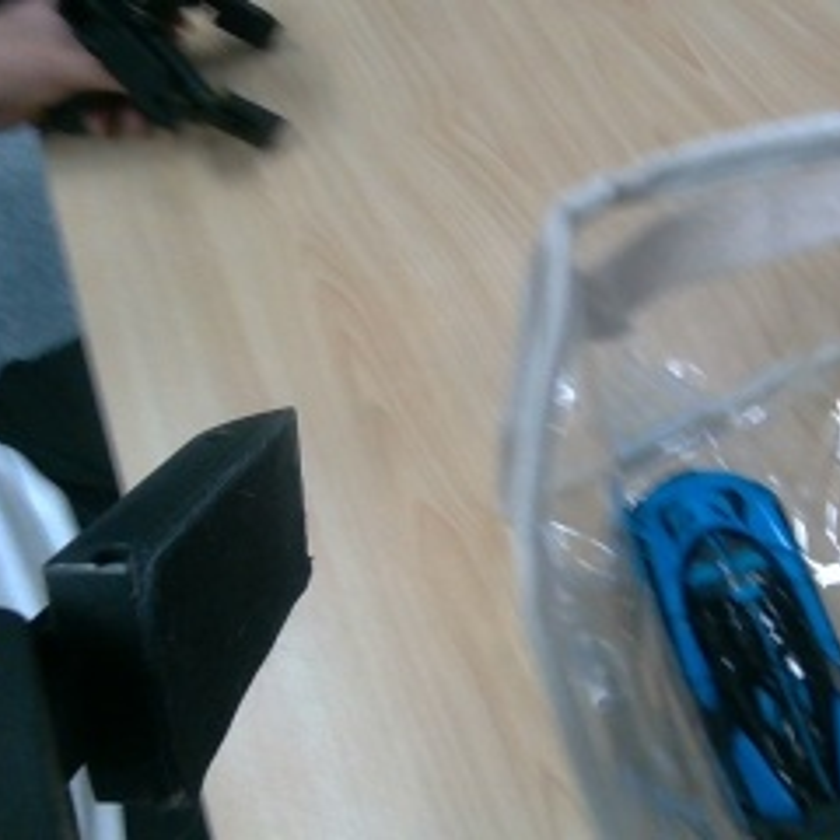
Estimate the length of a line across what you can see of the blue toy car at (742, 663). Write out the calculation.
Actual span ≈ 6.1 cm
Edge pixels: (690, 690), (828, 621)
Apparent span = sqrt((828 - 690)^2 + (690 - 621)^2) = 154 px
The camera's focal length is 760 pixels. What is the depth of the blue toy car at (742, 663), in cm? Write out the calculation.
Distance from the camera = focal length * actual span / apparent span = 760 * 6.1 / 154 = 30.1 cm
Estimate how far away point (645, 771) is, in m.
0.30
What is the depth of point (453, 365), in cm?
39.2
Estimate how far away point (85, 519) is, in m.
0.39
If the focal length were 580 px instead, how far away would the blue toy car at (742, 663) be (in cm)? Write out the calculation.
Distance from the camera = focal length * actual span / apparent span = 580 * 6.1 / 154 = 23.0 cm
